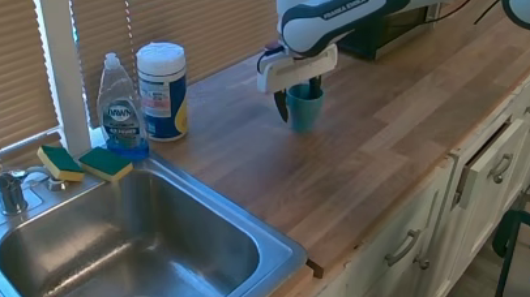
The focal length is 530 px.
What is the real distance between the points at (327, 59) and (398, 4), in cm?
35.0
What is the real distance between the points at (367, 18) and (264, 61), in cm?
28.5
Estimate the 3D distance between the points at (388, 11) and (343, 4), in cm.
7.3
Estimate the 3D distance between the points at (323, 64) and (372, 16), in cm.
32.0
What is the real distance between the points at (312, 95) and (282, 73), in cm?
13.8
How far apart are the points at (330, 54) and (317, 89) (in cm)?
8.9
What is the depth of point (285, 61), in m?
1.11
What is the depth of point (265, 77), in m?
1.10
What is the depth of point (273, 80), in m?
1.11
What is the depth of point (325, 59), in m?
1.16
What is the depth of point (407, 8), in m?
0.83
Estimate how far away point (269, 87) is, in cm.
111.8
